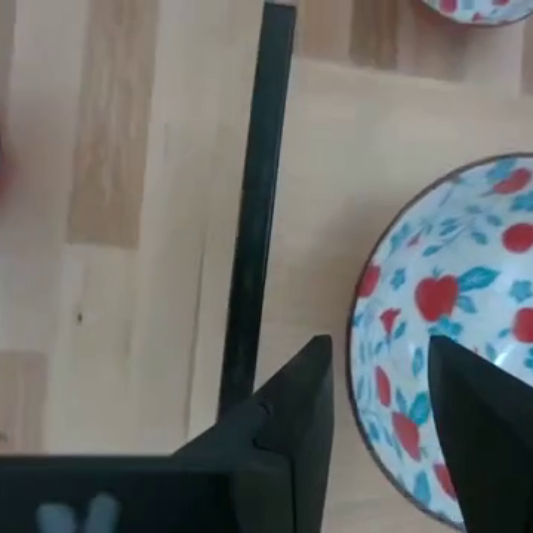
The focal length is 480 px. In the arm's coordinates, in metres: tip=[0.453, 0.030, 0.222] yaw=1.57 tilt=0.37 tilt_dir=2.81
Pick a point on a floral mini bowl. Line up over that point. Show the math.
Floral mini bowl: pixel (527, 310)
Spot straight below the gripper: (334, 312)
Offset right in the picture ~ 0.076 m
Offset up in the picture ~ 0.002 m
Picture right, in the arm's axes = (cos(yaw), sin(yaw)) = (cos(1.57), sin(1.57)) = (0.001, 1.000)
Picture up, in the arm's axes = (-sin(yaw), cos(yaw)) = (-1.000, 0.001)
Move = offset right * picture right + offset up * picture up = 0.076 * (0.001, 1.000) + 0.002 * (-1.000, 0.001) = (-0.002, 0.076) m
Goal = tip + move = (0.453, 0.030) + (-0.002, 0.076) = (0.451, 0.106) m
Length of the move = sqrt((-0.002)**2 + 0.076**2) = 0.076 m
Lined up before moving (within 0.02 m)? 0.076 >= 0.02, so no
